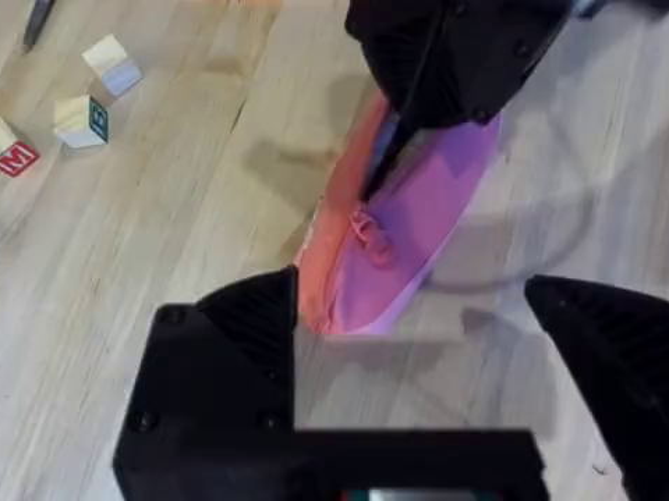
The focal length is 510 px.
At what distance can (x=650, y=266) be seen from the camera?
1.175 ft

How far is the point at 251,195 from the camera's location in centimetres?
39.0

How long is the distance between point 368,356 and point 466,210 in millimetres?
128

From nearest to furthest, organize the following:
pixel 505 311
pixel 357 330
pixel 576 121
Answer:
pixel 357 330
pixel 505 311
pixel 576 121

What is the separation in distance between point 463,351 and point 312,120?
20.9cm

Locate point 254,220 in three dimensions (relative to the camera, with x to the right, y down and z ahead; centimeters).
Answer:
(-6.1, -2.3, 38.5)

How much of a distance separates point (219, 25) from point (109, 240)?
0.682 ft

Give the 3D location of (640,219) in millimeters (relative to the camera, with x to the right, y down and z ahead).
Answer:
(211, -22, 368)

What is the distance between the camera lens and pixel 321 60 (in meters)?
0.420

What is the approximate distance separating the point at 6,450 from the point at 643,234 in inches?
18.62

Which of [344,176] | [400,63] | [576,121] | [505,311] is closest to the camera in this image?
[400,63]

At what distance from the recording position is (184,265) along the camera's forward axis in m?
0.378

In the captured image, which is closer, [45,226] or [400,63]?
[400,63]

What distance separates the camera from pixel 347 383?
1.139 feet

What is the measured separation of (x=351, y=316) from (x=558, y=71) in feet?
0.838

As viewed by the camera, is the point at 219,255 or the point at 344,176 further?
the point at 219,255

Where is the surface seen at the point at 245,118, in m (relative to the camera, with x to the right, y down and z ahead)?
(-0.072, -0.107, 0.409)

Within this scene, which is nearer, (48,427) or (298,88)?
(48,427)

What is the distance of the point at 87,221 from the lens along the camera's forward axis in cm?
39.3

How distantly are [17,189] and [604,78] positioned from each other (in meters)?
0.473

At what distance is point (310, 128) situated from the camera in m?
0.403

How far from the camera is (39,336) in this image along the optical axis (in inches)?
14.56

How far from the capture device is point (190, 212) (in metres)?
0.390
